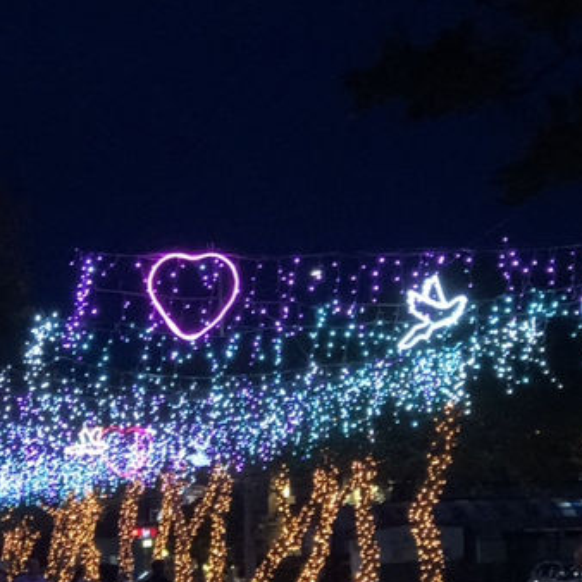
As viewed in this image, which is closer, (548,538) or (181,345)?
(181,345)

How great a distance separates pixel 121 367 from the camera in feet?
120

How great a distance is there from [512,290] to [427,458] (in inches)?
140

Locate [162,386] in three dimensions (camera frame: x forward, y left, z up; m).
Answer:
(34.87, 2.58, -1.92)

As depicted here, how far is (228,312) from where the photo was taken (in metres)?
25.0

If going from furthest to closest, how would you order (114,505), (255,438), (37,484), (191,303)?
(114,505) → (37,484) → (255,438) → (191,303)

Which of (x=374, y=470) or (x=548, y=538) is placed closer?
(x=374, y=470)

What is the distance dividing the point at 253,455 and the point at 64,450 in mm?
9317

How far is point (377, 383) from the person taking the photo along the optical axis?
26.4 m

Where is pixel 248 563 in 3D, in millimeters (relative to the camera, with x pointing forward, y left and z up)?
(37590, 914, -5912)

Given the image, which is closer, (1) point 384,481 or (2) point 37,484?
(1) point 384,481

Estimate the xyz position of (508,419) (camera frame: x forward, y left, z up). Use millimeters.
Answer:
(44112, -5485, -3237)

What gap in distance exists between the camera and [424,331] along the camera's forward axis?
80.2ft

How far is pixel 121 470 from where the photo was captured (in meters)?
40.6

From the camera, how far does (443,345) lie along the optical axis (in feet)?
81.8

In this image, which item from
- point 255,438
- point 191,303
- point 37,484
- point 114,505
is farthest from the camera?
point 114,505

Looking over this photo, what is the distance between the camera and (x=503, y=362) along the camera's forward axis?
26.0 metres

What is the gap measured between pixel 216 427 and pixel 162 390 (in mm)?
2174

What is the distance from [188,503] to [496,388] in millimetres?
14975

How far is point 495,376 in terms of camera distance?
28091mm

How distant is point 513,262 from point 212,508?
46.9 feet

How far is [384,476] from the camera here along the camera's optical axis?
3158cm

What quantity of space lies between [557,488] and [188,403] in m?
19.8
